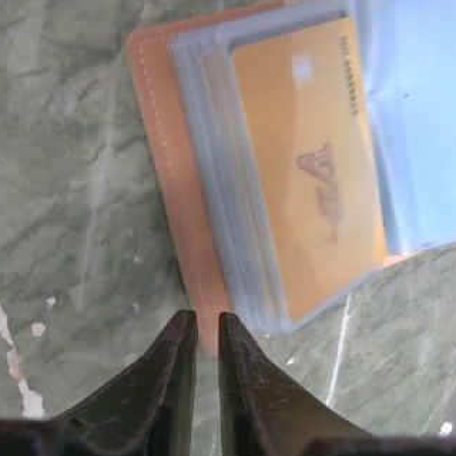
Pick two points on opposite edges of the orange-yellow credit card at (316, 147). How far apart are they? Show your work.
True span ~ 8.4 cm
Edge pixels: (291, 33), (347, 287)
Span in the image = sqrt((347 - 291)**2 + (287 - 33)**2) = 260 px
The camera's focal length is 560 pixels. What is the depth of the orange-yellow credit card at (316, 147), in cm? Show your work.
Distance from the camera = focal length * true span / span in the image = 560 * 8.4 / 260 = 18.1 cm
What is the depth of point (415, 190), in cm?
20.5
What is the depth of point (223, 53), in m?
0.149
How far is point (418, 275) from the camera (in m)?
0.236
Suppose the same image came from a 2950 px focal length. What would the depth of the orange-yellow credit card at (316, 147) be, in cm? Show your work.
Distance from the camera = focal length * true span / span in the image = 2950 * 8.4 / 260 = 95.3 cm
